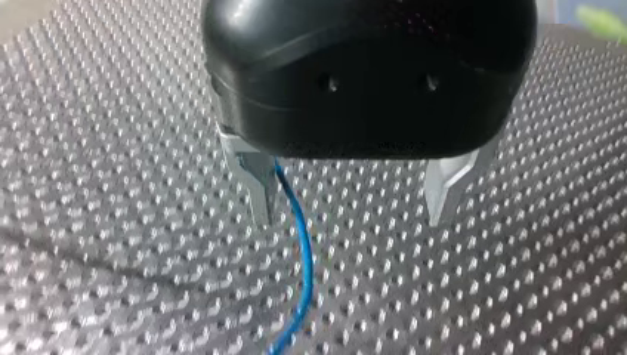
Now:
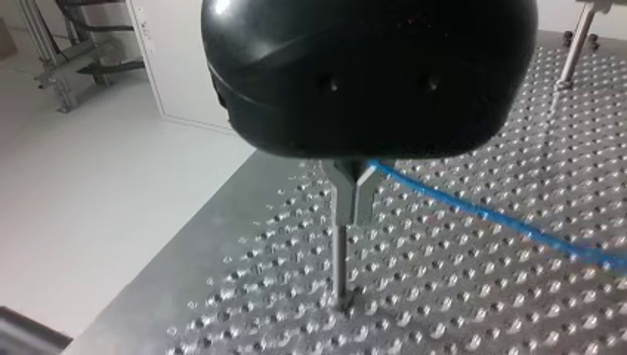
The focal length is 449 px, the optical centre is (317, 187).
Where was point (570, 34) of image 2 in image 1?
out of view
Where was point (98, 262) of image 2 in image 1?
out of view
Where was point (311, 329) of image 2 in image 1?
out of view
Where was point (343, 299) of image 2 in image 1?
out of view
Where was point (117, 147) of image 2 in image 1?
out of view
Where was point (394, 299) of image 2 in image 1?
out of view
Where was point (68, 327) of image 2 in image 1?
out of view
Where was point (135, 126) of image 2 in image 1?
out of view
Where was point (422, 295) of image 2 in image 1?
out of view
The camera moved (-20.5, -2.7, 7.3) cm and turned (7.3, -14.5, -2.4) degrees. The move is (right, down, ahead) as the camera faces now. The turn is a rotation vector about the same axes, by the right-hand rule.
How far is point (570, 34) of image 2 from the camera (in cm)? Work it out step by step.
Match in image 1: out of view, so can't triangulate
Estimated depth: about 57.8 cm
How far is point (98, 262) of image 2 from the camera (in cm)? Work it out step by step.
Match in image 1: out of view, so can't triangulate
Estimated depth: about 125.7 cm
